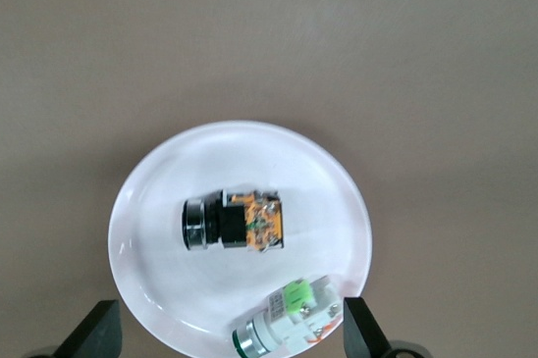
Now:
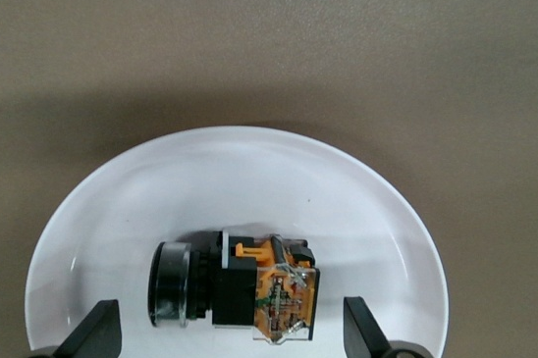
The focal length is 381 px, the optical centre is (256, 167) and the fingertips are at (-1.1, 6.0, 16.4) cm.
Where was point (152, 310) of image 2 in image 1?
[186, 240]
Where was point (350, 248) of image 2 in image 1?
[305, 193]
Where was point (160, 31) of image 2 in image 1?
[173, 76]
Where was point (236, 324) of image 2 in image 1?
[236, 241]
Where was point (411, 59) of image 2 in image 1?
[324, 72]
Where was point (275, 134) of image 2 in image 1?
[247, 125]
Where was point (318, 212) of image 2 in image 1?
[282, 172]
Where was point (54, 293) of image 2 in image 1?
[124, 240]
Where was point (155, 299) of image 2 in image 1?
[187, 234]
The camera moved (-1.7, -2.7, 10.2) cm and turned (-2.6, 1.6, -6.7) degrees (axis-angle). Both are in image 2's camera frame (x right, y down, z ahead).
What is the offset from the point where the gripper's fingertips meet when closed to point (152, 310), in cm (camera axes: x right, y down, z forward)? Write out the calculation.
In image 1: (186, 240)
Lens distortion: small
Corrected for the turn = (186, 240) rotated by (2.6, -1.6, 6.7) degrees = (168, 213)
Shift in y = 213 − 310 = -97 px
Pixels from centre = 213 − 167 = 46 px
Depth = (focal length × move down − pixels from centre × move ahead) / shift = (381 × (-2.7) − 46 × 10.2) / (-97) = (-1028.7 − 469.2) / (-97) = -1497.9 / (-97) = 15.4 cm
Right of the camera = (x − centre x) × depth / focal length = (152 − 256) × 15.4 / 381 = -4.2 cm
Down from the camera = (y − centre y) × depth / focal length = (310 − 167) × 15.4 / 381 = 5.8 cm
From the fingertips = (right, down, depth) − fingertips = (-4.2, 5.8, 15.4) − (-1.1, 6.0, 16.4) = (-3.1, -0.2, -1.0) cm
Between the fingers? maybe
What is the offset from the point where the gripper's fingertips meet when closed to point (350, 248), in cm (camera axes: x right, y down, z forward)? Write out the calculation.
In image 1: (305, 193)
Lens distortion: small
Corrected for the turn = (305, 193) rotated by (2.6, -1.6, 6.7) degrees = (292, 181)
Shift in y = 181 − 248 = -67 px
Pixels from centre = 181 − 167 = 14 px
Depth = (focal length × move down − pixels from centre × move ahead) / shift = (381 × (-2.7) − 14 × 10.2) / (-67) = (-1028.7 − 142.8) / (-67) = -1171.5 / (-67) = 17.5 cm
Right of the camera = (x − centre x) × depth / focal length = (350 − 256) × 17.5 / 381 = 4.3 cm
Down from the camera = (y − centre y) × depth / focal length = (248 − 167) × 17.5 / 381 = 3.7 cm
From the fingertips = (right, down, depth) − fingertips = (4.3, 3.7, 17.5) − (-1.1, 6.0, 16.4) = (5.4, -2.3, 1.1) cm
Between the fingers? no
